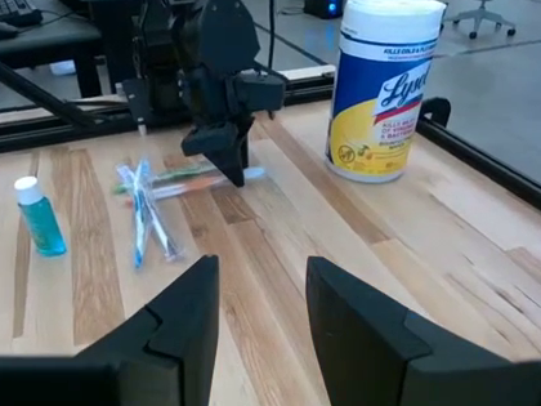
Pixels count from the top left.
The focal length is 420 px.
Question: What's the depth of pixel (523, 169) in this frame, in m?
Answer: 2.452

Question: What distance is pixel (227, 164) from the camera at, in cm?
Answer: 51.5

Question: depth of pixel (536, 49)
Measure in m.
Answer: 4.210

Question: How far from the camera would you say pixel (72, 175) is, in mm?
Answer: 565

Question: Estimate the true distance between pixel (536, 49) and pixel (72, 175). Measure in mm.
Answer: 4782

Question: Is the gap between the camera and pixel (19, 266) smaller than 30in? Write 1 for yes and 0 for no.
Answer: 1

